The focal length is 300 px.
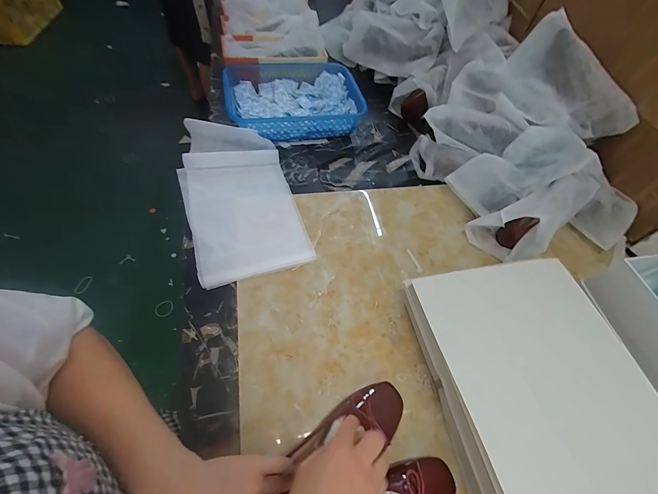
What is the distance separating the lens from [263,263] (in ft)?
1.726

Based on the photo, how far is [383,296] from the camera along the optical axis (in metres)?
0.516

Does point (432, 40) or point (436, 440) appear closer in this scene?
point (436, 440)

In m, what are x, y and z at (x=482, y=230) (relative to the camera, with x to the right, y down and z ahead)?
(0.314, -0.033, 0.611)

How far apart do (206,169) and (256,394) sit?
47.0 centimetres

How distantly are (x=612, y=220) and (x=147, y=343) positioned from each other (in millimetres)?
1446

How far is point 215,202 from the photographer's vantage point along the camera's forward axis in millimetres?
604

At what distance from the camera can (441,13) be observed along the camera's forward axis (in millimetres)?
761

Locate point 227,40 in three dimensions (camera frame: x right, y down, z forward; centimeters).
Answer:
(-28.8, -58.8, 84.7)

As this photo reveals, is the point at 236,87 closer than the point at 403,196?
No

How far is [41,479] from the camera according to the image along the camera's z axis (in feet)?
0.592

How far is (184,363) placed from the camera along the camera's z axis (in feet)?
3.635

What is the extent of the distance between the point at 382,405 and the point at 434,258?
0.933 ft

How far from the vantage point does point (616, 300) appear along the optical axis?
1.590 feet

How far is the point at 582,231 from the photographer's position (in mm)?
616

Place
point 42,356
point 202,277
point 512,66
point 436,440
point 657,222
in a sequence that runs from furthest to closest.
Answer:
point 512,66 → point 657,222 → point 202,277 → point 436,440 → point 42,356

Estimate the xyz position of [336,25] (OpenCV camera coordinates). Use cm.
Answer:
(2.8, -76.9, 103.3)

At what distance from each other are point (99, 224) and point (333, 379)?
1.787 m

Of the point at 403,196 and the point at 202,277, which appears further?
the point at 403,196

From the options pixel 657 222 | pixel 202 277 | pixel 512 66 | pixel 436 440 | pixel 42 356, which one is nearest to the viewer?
pixel 42 356

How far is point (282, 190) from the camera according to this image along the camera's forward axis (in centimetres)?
63.6

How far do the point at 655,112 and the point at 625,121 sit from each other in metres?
0.044

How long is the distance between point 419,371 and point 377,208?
0.316 metres
